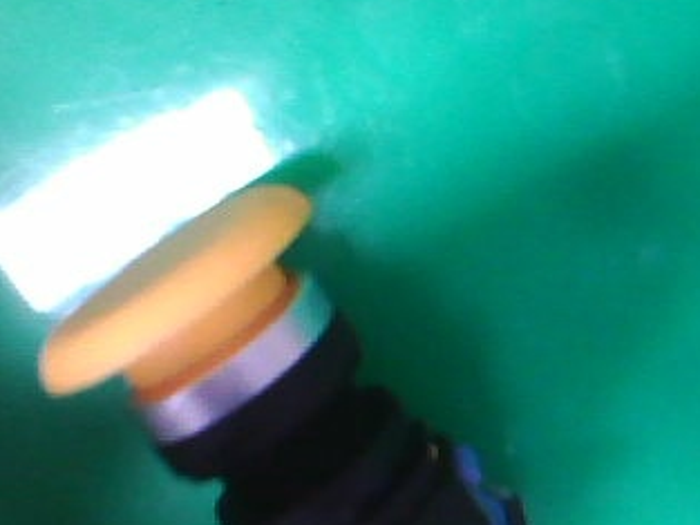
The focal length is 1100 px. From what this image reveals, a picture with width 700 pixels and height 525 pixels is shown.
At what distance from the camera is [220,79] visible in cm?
15.4

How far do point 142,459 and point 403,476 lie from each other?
4.7cm

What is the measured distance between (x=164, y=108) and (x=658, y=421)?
85 millimetres

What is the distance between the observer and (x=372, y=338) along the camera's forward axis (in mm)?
160

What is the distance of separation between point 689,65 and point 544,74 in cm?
2.0

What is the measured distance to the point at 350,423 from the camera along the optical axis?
139 mm

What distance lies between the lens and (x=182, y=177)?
15.7 cm

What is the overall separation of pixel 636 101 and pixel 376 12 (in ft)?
0.12

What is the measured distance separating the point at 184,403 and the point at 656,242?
72 millimetres

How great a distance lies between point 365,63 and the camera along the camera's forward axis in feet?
0.50

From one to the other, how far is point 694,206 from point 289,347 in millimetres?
64

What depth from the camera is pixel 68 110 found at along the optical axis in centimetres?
15.5

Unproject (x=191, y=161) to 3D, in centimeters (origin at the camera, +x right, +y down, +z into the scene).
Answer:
(-2.2, -1.4, 15.6)

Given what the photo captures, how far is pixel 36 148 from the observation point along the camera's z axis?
156mm

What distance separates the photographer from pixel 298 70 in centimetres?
15.4

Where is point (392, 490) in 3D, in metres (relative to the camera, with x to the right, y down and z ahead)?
(0.005, 0.028, 0.135)

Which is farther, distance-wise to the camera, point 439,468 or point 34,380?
point 34,380

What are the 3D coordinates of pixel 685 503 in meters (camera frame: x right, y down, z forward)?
(0.051, 0.037, 0.164)

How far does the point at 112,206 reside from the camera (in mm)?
158
